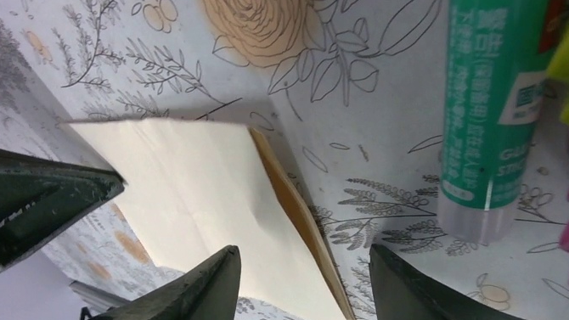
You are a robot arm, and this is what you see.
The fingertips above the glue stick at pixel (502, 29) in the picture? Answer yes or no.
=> No.
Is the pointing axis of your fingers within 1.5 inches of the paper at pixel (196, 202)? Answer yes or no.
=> No.
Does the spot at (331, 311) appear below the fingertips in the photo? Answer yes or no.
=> Yes.
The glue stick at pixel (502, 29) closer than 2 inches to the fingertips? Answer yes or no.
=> No.
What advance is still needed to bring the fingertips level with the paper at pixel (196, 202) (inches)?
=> 2.1
